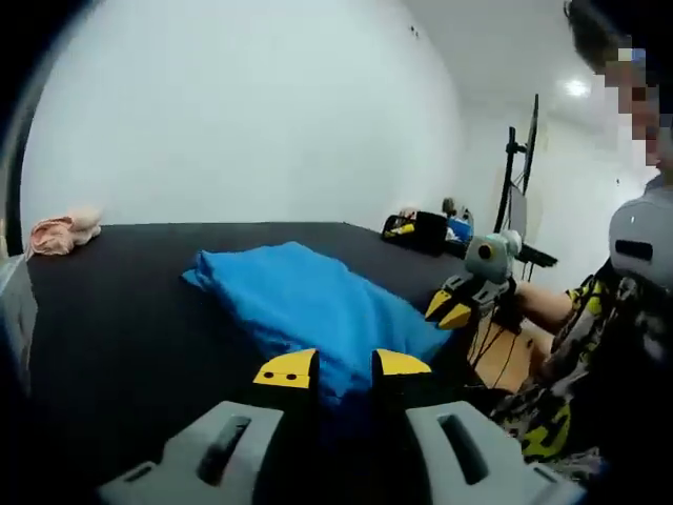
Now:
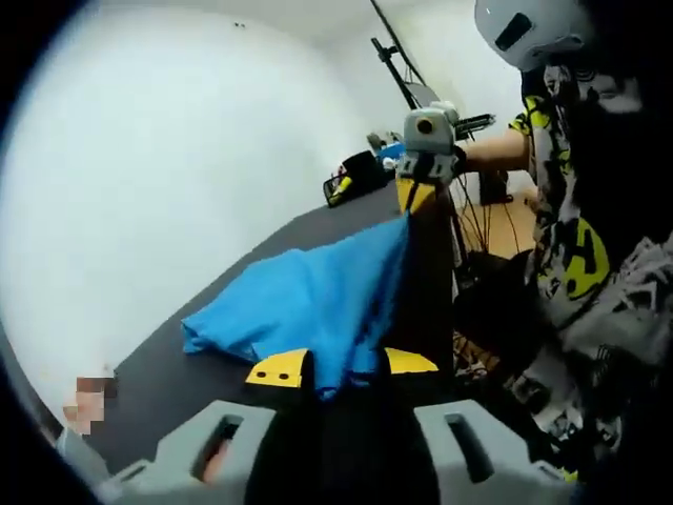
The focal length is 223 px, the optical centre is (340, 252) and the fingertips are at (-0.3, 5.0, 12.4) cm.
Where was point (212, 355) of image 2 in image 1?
[209, 300]
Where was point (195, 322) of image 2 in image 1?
[215, 262]
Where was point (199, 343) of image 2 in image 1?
[204, 283]
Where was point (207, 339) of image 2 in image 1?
[220, 289]
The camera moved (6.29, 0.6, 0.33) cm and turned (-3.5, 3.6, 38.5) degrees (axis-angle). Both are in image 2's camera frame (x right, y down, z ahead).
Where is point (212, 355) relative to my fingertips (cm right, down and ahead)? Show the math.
In image 1: (209, 300)
Lens distortion: too large to triangulate
Depth ≈ 21.1 cm
Right of the camera ≈ -15.1 cm
Down from the camera ≈ 12.1 cm
Offset = (right, down, depth) - fingertips = (-15.1, 12.1, 21.1) - (-0.3, 5.0, 12.4) = (-14.8, 7.1, 8.7) cm
Between the fingers? no
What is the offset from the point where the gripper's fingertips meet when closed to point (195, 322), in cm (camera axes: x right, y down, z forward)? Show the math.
In image 1: (215, 262)
Lens distortion: too large to triangulate
Depth ≈ 23.3 cm
Right of the camera ≈ -18.9 cm
Down from the camera ≈ 9.0 cm
Offset = (right, down, depth) - fingertips = (-18.9, 9.0, 23.3) - (-0.3, 5.0, 12.4) = (-18.6, 4.0, 10.9) cm
Between the fingers? no
